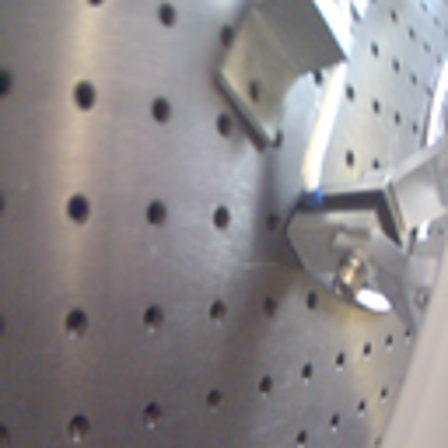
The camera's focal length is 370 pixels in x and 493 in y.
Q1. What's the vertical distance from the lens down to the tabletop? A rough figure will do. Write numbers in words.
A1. ten centimetres

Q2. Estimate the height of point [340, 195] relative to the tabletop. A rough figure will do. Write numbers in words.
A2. two centimetres

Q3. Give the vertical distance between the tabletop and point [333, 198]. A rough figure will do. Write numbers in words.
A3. two centimetres

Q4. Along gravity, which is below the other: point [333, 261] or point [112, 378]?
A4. point [112, 378]

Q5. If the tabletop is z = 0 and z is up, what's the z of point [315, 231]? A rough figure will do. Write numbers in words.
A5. two centimetres

